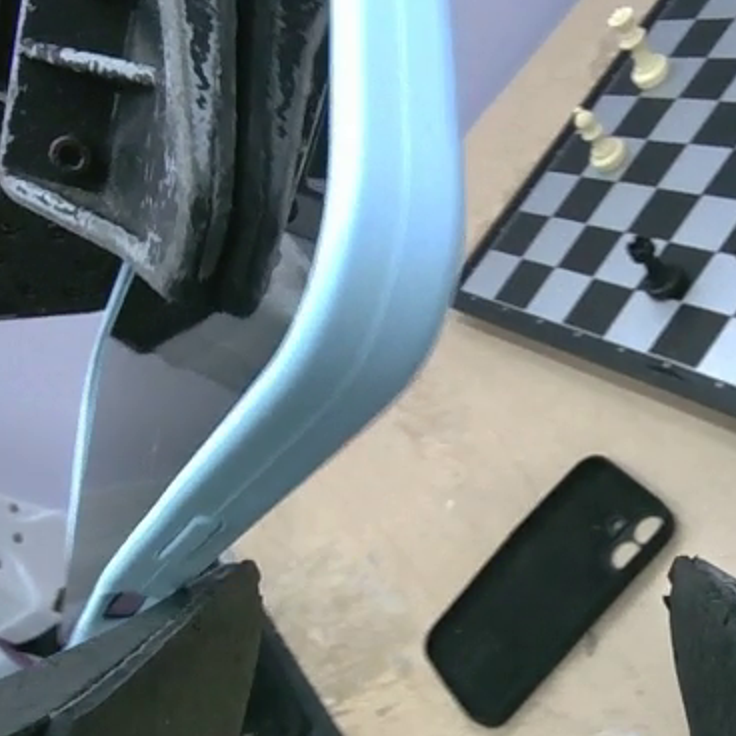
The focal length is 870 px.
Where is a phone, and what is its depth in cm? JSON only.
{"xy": [593, 535], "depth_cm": 46.7}
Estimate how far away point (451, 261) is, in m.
0.072
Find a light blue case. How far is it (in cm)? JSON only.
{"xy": [357, 345], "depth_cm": 7.3}
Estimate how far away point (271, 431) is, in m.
0.084
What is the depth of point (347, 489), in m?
0.618
